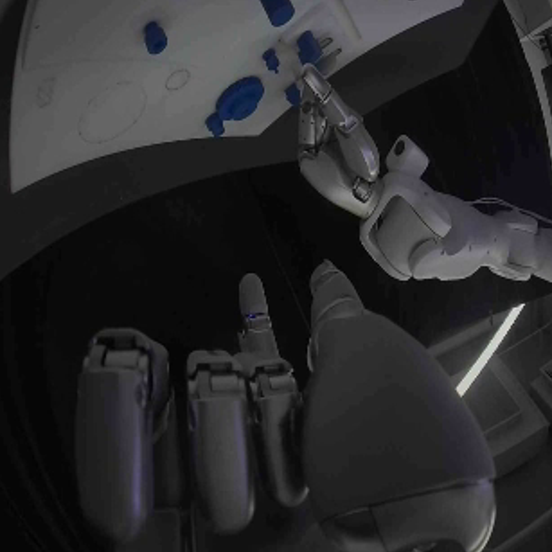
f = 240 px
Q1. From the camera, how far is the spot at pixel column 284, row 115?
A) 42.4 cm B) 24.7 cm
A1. A) 42.4 cm

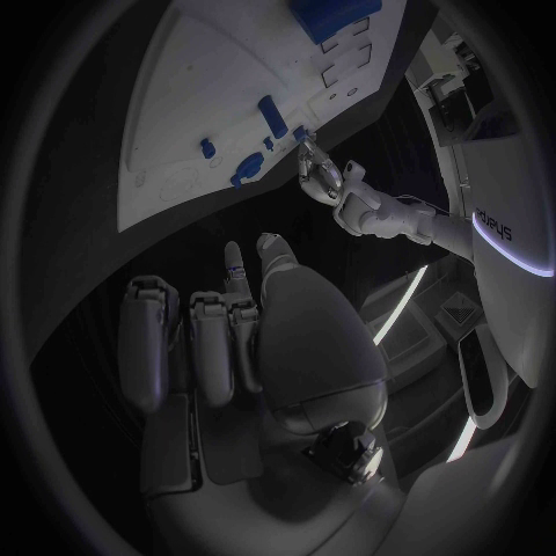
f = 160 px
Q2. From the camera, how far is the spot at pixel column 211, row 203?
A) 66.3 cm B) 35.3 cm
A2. B) 35.3 cm

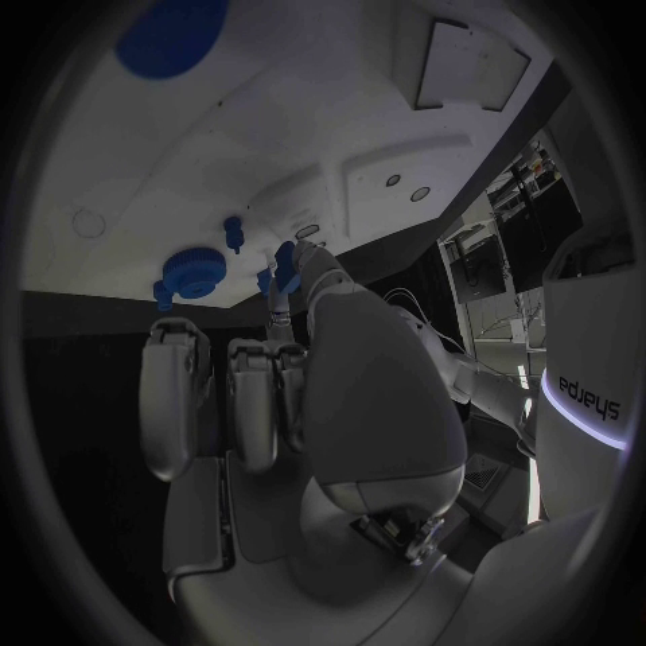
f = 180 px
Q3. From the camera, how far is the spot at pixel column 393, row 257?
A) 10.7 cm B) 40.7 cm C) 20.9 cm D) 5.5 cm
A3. B) 40.7 cm

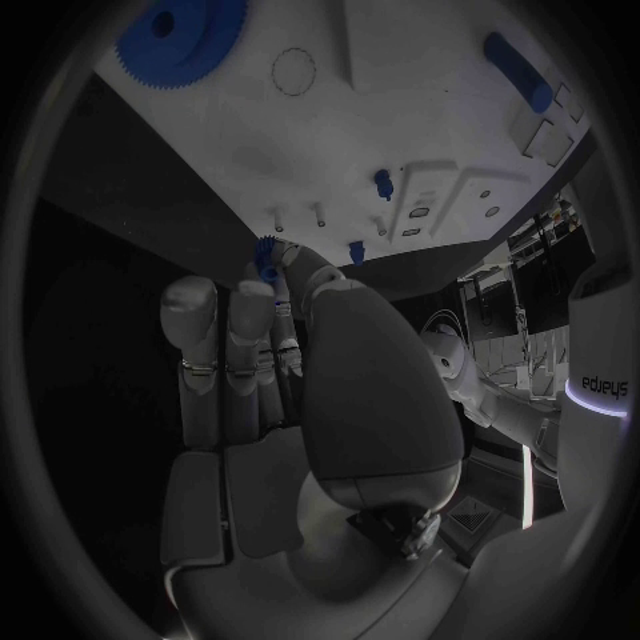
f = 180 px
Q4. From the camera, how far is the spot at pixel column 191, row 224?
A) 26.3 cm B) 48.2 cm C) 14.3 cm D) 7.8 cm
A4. C) 14.3 cm

